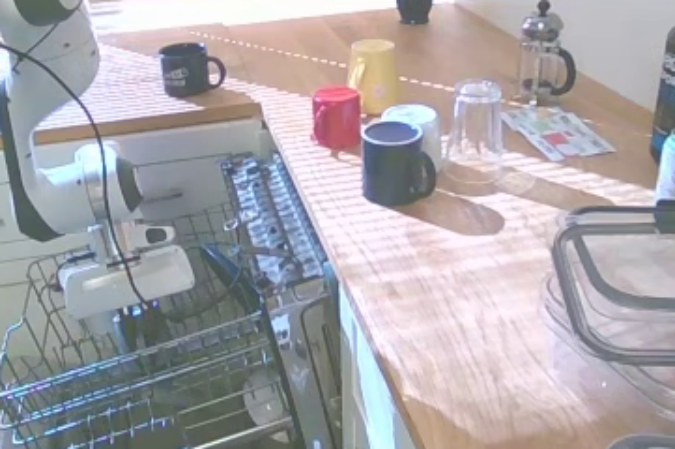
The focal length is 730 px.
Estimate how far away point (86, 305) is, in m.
1.118
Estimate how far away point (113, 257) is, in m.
1.122
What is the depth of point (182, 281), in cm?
113.7
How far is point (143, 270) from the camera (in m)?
1.136
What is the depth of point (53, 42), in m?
0.865
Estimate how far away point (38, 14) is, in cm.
73.9
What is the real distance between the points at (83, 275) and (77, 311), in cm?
5.3
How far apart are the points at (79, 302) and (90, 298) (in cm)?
1.7
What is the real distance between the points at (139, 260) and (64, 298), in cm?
12.4
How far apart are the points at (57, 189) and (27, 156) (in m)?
0.073
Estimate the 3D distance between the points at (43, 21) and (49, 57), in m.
0.129
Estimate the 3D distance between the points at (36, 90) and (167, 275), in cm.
37.9
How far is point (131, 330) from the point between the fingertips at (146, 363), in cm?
5.8
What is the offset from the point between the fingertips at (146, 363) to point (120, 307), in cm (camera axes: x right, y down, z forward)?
-4.0, -8.7, -0.2
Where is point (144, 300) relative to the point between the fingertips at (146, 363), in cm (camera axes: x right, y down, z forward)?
-0.4, -9.7, 0.3
